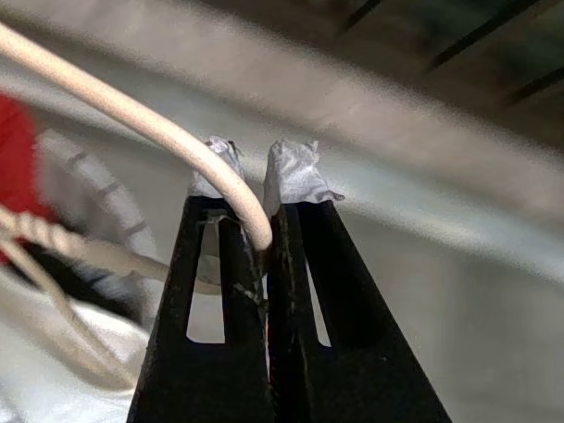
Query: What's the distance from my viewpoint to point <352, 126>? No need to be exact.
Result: 750 millimeters
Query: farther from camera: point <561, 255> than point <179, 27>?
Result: yes
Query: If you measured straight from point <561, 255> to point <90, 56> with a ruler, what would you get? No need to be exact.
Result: 874 millimeters
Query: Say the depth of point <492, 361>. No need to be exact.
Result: 1136 millimeters
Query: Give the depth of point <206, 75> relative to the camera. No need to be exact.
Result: 665 millimeters
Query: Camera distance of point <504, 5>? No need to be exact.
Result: 683 millimeters
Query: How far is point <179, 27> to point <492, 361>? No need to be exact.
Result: 829 millimeters
